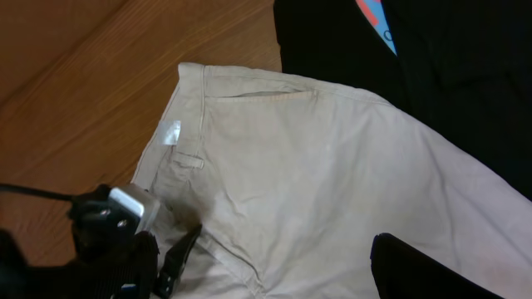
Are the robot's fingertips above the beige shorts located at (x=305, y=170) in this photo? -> No.
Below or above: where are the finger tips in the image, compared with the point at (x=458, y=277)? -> Above.
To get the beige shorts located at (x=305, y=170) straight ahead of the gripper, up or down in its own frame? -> Down.
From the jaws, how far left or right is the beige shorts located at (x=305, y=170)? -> Right by 5.1 centimeters.
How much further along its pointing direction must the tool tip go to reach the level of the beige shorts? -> Roughly 22.4 centimeters.
